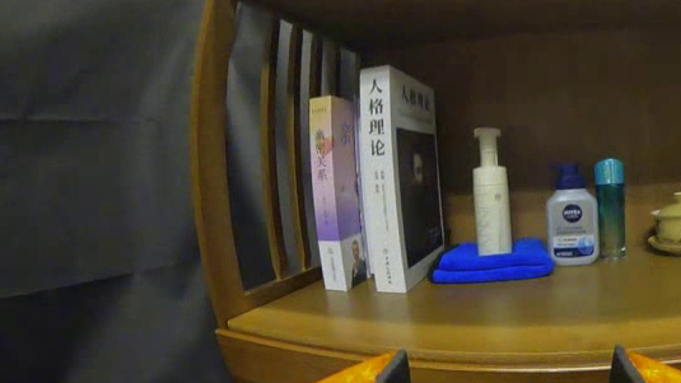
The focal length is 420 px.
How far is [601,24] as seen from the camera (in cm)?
47.6

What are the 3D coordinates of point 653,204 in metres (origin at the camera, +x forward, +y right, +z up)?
(0.469, 0.437, -0.022)

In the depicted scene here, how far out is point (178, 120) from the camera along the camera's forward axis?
95.0 centimetres

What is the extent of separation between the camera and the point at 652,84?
0.463 m

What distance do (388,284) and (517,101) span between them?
364mm

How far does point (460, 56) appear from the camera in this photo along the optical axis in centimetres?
60.6

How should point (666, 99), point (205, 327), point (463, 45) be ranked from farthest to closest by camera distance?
point (205, 327) > point (463, 45) > point (666, 99)

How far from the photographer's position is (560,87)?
20.98 inches

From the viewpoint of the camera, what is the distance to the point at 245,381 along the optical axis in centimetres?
36.0

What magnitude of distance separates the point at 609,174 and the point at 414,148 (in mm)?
239

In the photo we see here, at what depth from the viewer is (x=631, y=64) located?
0.477 meters

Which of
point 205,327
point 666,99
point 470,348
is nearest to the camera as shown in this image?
point 470,348

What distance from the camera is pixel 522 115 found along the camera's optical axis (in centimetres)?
56.2

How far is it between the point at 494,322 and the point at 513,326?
1.9cm

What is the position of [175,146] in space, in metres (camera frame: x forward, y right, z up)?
(0.931, -0.405, 0.112)

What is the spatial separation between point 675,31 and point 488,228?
0.459m

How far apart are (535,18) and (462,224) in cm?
36.5

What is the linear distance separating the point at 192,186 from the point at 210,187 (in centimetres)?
1.9

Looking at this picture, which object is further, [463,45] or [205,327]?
[205,327]

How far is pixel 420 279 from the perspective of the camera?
462 millimetres

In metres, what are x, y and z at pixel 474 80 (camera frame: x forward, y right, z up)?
(0.596, 0.195, 0.197)

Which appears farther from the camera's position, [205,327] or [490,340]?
[205,327]

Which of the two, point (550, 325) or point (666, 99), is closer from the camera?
point (550, 325)
